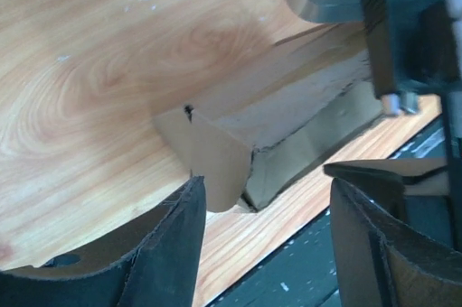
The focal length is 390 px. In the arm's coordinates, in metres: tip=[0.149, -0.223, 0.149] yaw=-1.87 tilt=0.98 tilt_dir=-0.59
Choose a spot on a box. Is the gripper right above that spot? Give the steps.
Box: at (262, 127)
Going straight down, the gripper lands at: (189, 168)
Gap right in the picture ≈ 0.007 m
Gap up in the picture ≈ 0.023 m
Picture right, in the arm's axes = (cos(yaw), sin(yaw)) = (cos(-1.87), sin(-1.87)) = (-0.295, -0.956)
Picture up, in the arm's axes = (-sin(yaw), cos(yaw)) = (0.956, -0.295)
Move = gap right · picture right + gap up · picture up = 0.007 · (-0.295, -0.956) + 0.023 · (0.956, -0.295) = (0.020, -0.013) m
New position = tip + move = (0.149, -0.223) + (0.020, -0.013) = (0.169, -0.236) m
Length of the move = √(0.020² + (-0.013)²) = 0.024 m
Lined up (within 0.02 m)? 0.024 ≥ 0.02, so no
